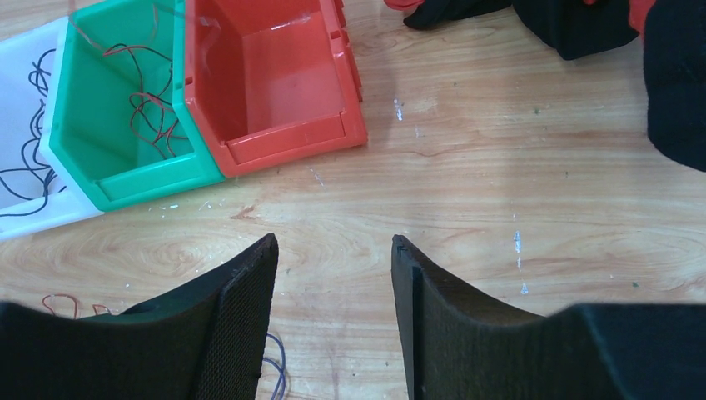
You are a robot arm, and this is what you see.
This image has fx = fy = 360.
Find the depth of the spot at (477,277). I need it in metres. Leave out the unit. 0.247
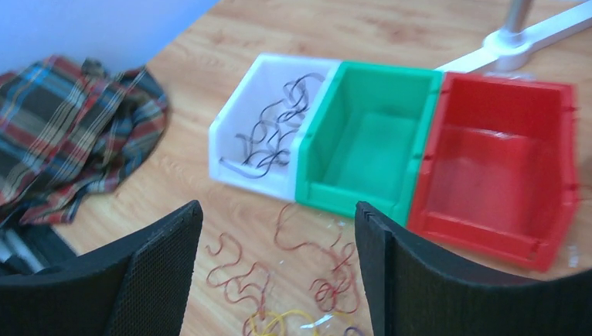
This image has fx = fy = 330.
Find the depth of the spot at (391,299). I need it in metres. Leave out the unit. 0.096
